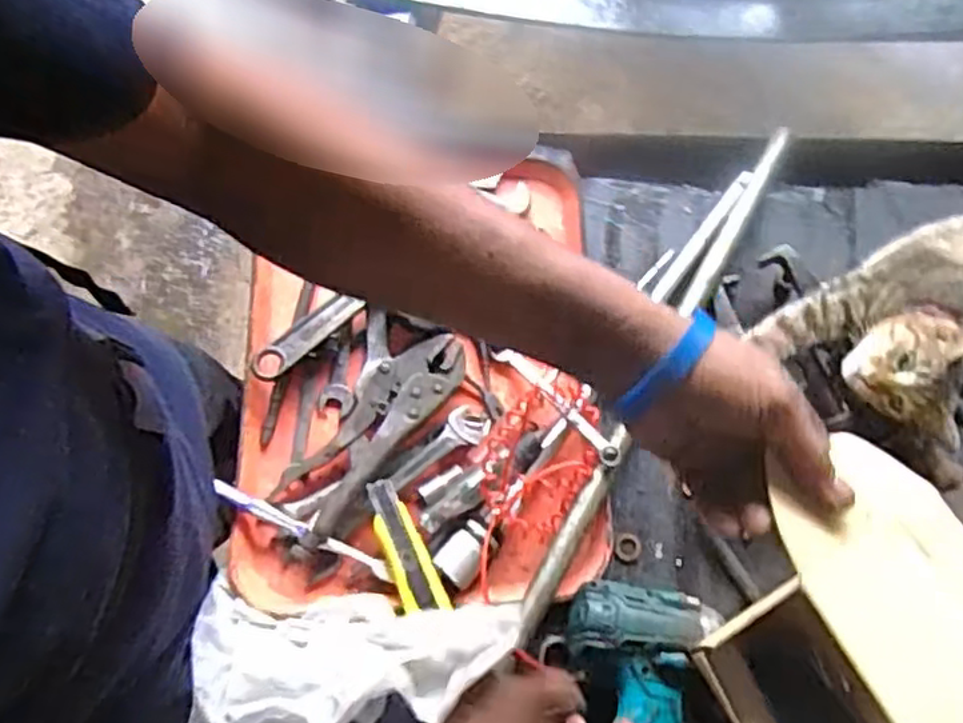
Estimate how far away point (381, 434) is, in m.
0.652
